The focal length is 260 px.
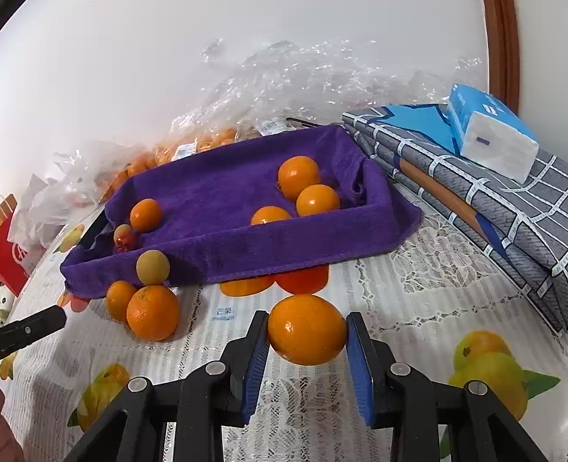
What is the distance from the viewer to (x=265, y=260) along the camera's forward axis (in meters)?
0.184

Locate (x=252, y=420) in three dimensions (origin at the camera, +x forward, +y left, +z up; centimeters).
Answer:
(11.0, 1.9, -9.8)

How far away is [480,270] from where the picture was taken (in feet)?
0.480

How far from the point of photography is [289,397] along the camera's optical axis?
0.386 feet

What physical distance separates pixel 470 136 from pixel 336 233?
0.595ft

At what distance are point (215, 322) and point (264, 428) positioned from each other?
0.082m

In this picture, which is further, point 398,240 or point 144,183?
point 144,183

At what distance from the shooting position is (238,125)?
0.424m

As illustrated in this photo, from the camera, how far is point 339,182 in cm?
25.2

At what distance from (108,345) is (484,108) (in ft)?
1.355

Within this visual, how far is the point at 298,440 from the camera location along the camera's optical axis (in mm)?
96

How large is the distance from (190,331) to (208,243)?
0.207 ft

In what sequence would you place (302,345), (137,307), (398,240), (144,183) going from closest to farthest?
(302,345) < (137,307) < (398,240) < (144,183)

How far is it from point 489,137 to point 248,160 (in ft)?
0.971

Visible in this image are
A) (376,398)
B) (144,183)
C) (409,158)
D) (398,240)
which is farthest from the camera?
(144,183)

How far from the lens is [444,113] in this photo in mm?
314

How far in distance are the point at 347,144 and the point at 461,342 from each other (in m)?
0.220

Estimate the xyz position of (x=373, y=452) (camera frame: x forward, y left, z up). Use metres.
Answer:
(0.082, -0.038, -0.100)

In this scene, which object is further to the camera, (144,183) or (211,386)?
(144,183)

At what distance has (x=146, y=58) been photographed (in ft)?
1.339

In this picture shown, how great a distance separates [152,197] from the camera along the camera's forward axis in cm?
35.0

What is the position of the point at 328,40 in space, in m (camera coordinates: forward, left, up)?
(0.392, -0.073, 0.359)
